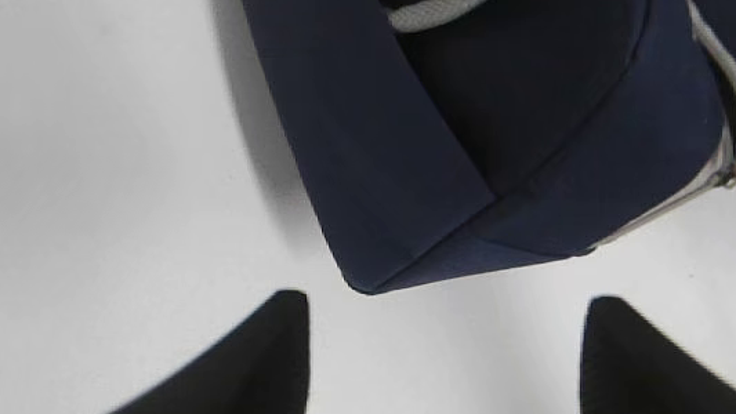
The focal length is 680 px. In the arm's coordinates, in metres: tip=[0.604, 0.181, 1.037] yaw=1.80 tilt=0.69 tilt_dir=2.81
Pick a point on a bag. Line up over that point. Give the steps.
Bag: at (525, 105)
Where the gripper would land: (245, 342)
Offset right in the image ≈ 0.051 m
Offset up in the image ≈ 0.075 m
Image right, in the arm's axes = (cos(yaw), sin(yaw)) = (cos(1.80), sin(1.80)) = (-0.227, 0.974)
Image up, in the arm's axes = (-sin(yaw), cos(yaw)) = (-0.974, -0.227)
Move = offset right * image right + offset up * image up = 0.051 * (-0.227, 0.974) + 0.075 * (-0.974, -0.227) = (-0.085, 0.033) m
New position = tip + move = (0.604, 0.181) + (-0.085, 0.033) = (0.519, 0.214) m
Distance to move = sqrt((-0.085)^2 + 0.033^2) = 0.091 m
Lined up before moving (within 0.02 m)? 0.091 >= 0.02, so no
